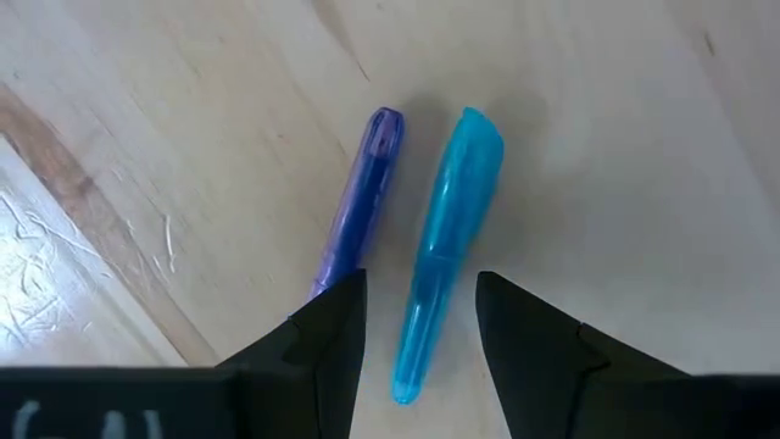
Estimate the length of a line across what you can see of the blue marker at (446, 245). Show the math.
Physical size ≈ 9.1 cm
Endpoints: (399, 402), (486, 116)
Size in the image = √((486 - 399)² + (402 - 116)²) = 299 px
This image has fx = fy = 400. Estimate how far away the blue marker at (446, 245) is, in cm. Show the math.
Depth = focal length × physical size / size in the image = 400 × 9.1 / 299 = 12.2 cm
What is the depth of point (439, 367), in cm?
12.8
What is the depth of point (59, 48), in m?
0.117
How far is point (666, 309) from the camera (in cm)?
11.6
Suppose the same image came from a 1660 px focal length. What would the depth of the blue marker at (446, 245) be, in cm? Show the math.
Depth = focal length × physical size / size in the image = 1660 × 9.1 / 299 = 50.5 cm
